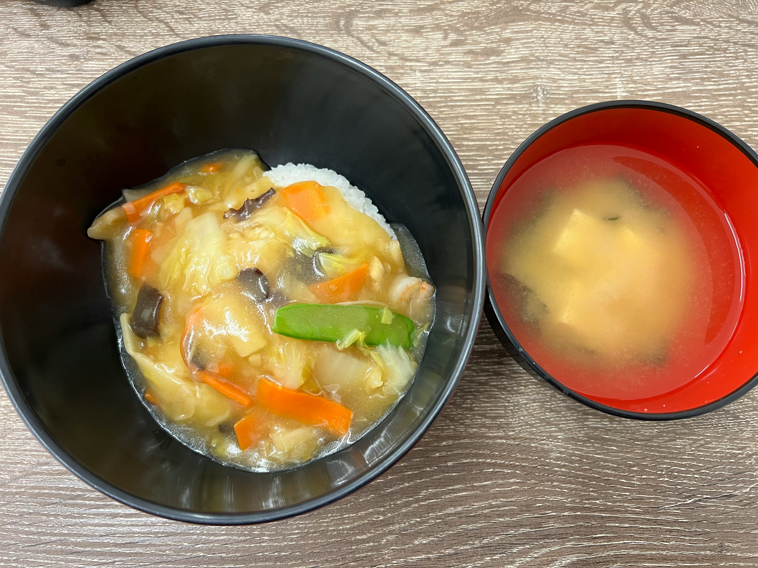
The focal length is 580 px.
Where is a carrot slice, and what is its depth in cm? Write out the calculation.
Location: (304, 407)
Edges: (258, 390), (349, 423)
Span in the image = √((349 − 258)² + (423 − 390)²) = 97 px
True span ≈ 3.6 cm
Depth = focal length × true span / span in the image = 580 × 3.6 / 97 = 21.5 cm
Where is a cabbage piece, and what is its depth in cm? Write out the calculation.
Location: (175, 384)
Edges: (120, 322), (218, 422)
Span in the image = √((218 − 120)² + (422 − 322)²) = 140 px
True span ≈ 5.2 cm
Depth = focal length × true span / span in the image = 580 × 5.2 / 140 = 21.5 cm
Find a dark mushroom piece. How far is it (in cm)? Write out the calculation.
Location: (249, 207)
Edges: (224, 218), (275, 191)
Span in the image = √((275 − 224)² + (218 − 191)²) = 58 px
True span ≈ 2.3 cm
Depth = focal length × true span / span in the image = 580 × 2.3 / 58 = 23.0 cm
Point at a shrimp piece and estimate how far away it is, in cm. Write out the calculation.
Location: (410, 294)
Edges: (389, 286), (428, 303)
Span in the image = √((428 − 389)² + (303 − 286)²) = 43 px
True span ≈ 1.6 cm
Depth = focal length × true span / span in the image = 580 × 1.6 / 43 = 21.6 cm
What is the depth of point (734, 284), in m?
0.24
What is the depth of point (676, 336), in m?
0.23
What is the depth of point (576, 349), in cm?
22.9
